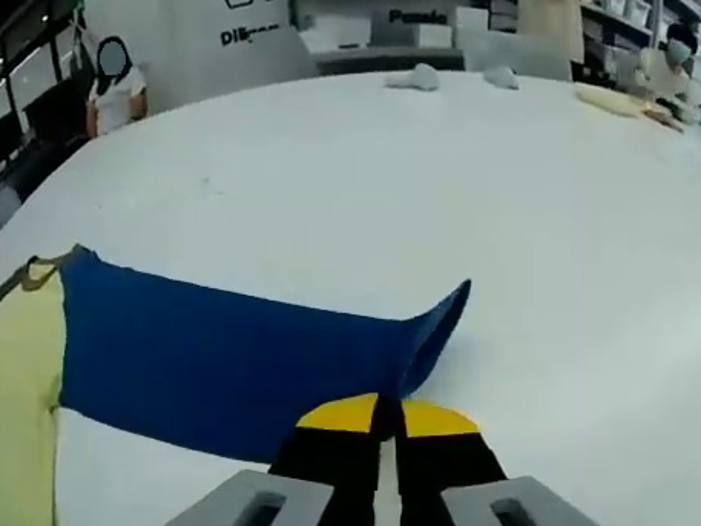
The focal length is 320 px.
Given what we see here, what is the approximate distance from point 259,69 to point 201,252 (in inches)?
93.80

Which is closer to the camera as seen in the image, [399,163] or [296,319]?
[296,319]

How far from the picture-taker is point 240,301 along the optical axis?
0.732ft

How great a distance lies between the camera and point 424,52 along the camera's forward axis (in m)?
1.61

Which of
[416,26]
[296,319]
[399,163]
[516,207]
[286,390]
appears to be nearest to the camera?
[286,390]

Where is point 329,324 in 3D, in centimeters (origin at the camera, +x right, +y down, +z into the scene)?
(-1.4, 3.9, 20.1)

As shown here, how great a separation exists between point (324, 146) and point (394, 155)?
0.10m

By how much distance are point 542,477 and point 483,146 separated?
38.5 centimetres

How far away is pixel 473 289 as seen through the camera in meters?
0.21

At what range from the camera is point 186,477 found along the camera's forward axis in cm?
13.3

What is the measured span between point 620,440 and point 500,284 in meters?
0.14

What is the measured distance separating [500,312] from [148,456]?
243 millimetres

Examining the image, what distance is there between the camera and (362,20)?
5.558 ft

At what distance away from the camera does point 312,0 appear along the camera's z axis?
176.4 cm

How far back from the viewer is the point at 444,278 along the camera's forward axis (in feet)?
0.73

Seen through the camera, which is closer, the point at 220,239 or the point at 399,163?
the point at 220,239

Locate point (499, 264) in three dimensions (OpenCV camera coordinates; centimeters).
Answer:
(11.2, 0.2, 22.7)

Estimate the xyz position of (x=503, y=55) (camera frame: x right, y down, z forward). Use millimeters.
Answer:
(474, -663, 793)

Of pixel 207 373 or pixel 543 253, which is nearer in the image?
pixel 207 373

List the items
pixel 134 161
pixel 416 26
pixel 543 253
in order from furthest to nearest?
1. pixel 416 26
2. pixel 134 161
3. pixel 543 253

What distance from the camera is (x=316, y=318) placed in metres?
0.21

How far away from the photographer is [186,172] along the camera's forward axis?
0.41 meters

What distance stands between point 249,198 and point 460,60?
2.44 metres
